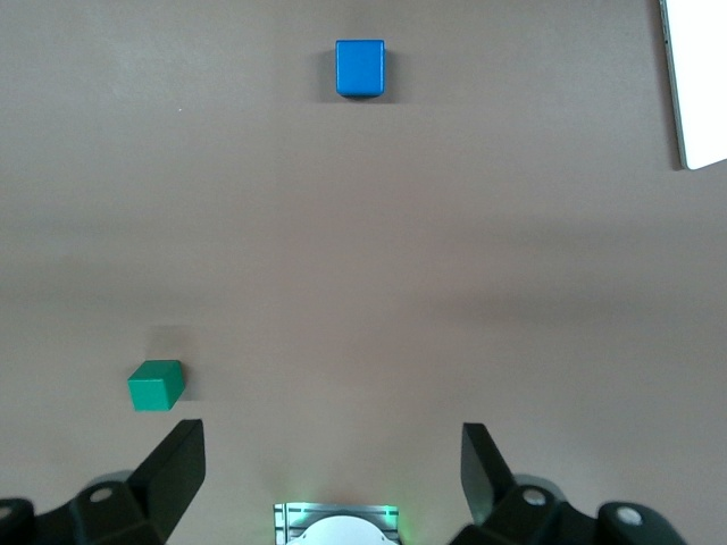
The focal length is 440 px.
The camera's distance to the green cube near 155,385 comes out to 22.3 inches.
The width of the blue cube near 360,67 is 2.0 inches.
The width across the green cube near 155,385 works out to 2.8 inches.
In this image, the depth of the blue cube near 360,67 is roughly 17.4 inches.
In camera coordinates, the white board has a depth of 19.2 inches.
